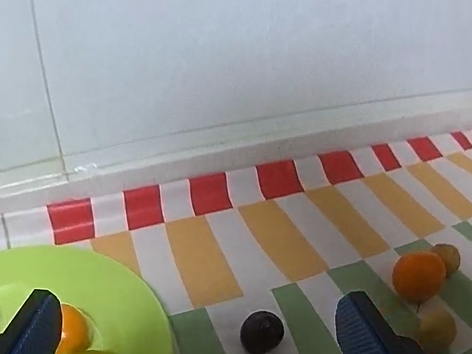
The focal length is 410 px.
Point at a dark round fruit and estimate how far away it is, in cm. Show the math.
Position in the image: (263, 330)
Endpoints: (244, 349), (277, 316)
Size in the image = √((277 − 244)² + (349 − 316)²) = 47 px
Physical size ≈ 2.9 cm
Distance = focal length × physical size ÷ size in the image = 410 × 2.9 ÷ 47 = 25.3 cm
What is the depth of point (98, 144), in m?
0.37
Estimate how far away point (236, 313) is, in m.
0.28
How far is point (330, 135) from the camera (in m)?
0.43
